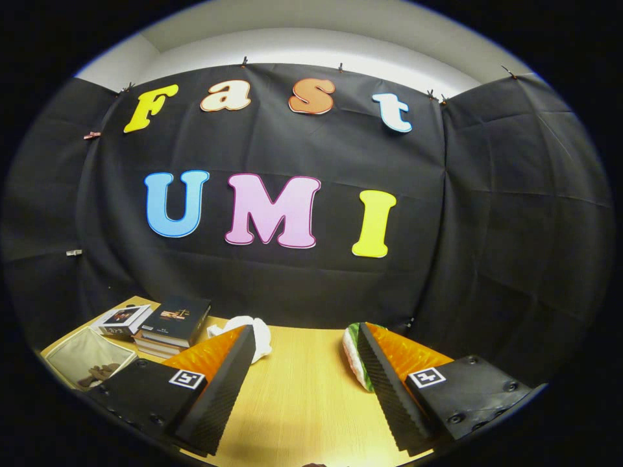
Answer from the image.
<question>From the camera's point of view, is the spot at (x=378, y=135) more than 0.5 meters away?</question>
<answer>Yes.</answer>
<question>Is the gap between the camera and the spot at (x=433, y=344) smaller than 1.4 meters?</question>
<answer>Yes.</answer>
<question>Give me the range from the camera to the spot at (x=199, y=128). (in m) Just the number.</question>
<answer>0.753</answer>
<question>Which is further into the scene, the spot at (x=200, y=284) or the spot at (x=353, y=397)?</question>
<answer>spot at (x=200, y=284)</answer>
